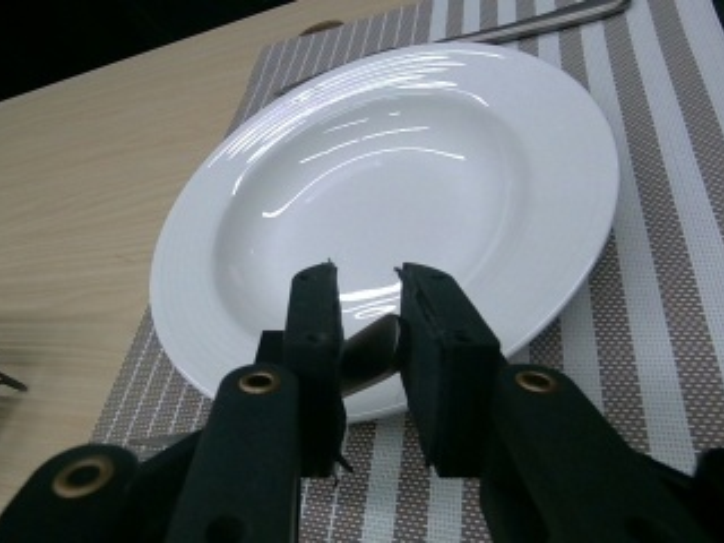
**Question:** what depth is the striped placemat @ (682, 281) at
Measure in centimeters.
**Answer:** around 18.9 centimeters

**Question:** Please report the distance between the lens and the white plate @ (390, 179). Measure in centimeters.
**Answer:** around 26.3 centimeters

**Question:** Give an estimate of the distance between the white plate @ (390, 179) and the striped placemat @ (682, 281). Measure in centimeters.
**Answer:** around 13.7 centimeters

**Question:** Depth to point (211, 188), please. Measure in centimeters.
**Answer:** around 26.9 centimeters

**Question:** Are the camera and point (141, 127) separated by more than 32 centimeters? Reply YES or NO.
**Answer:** YES

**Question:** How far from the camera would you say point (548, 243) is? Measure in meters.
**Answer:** around 0.180 meters

